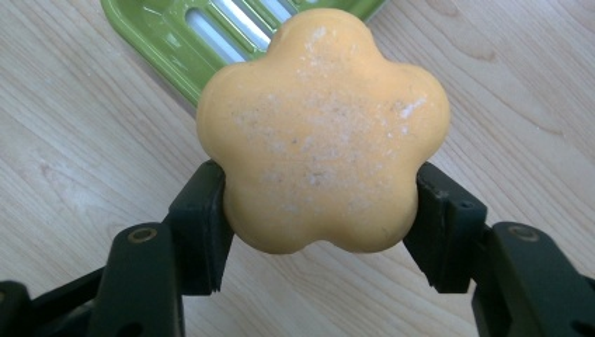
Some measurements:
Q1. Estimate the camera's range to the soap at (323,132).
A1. Roughly 6.9 centimeters.

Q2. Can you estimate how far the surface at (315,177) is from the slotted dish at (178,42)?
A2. Roughly 11.4 centimeters.

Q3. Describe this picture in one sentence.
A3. A black gripper holds a yellow-orange, flower-shaped object that looks like soap above a light wood-grain surface, with a green slotted dish partly in view behind it.

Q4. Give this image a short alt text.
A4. Gripper holding flower-shaped soap near green dish

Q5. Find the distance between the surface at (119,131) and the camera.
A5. Roughly 16.5 centimeters.

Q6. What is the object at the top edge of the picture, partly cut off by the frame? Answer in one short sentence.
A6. It is a green dish with slots in it.

